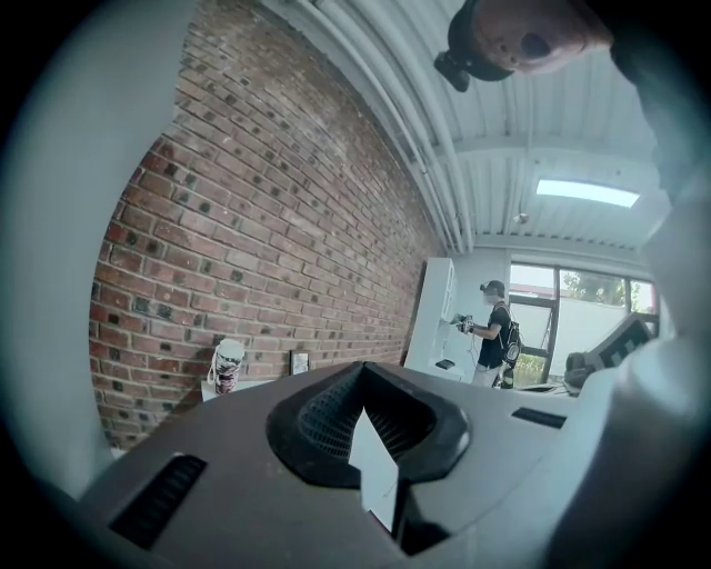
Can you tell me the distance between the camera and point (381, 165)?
105.8 cm

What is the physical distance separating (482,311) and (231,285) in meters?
3.047

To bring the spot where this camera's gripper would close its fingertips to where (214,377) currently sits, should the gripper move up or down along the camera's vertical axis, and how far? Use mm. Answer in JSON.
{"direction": "down", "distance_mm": 235}

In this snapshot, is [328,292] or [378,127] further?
[378,127]

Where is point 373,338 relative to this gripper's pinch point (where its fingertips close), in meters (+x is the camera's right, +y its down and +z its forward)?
(0.105, 0.368, 1.106)

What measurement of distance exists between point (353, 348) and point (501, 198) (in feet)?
8.325

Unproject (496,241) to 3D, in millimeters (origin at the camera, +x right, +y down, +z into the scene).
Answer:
(2356, -697, 2370)

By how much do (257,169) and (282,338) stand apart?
2.215 ft

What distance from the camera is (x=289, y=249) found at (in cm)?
64.5

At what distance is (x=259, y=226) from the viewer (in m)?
0.539

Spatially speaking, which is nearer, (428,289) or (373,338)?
(373,338)

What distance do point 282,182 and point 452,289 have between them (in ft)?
6.890

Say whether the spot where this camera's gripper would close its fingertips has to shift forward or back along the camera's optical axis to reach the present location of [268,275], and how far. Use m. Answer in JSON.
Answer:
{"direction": "forward", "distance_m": 0.480}

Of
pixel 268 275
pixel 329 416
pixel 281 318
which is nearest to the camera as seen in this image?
pixel 329 416

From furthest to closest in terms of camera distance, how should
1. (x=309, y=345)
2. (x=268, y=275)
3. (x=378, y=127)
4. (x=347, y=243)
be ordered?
(x=378, y=127) → (x=347, y=243) → (x=309, y=345) → (x=268, y=275)

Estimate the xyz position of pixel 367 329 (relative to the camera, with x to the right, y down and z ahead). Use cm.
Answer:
(5.8, 32.9, 113.8)

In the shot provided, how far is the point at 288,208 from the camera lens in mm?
613

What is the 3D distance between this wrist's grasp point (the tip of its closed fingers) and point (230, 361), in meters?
0.519

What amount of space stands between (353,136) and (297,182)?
54.8 centimetres

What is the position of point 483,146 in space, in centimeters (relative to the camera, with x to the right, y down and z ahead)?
(111.8, -122.1, 103.9)

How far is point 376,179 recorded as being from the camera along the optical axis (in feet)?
3.362

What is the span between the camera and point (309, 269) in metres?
0.732

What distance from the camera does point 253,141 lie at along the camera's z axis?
0.449 m

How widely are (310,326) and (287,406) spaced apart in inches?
29.55

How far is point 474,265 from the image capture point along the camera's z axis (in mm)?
2539

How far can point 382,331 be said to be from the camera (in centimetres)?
130.9

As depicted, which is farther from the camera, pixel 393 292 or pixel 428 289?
pixel 428 289
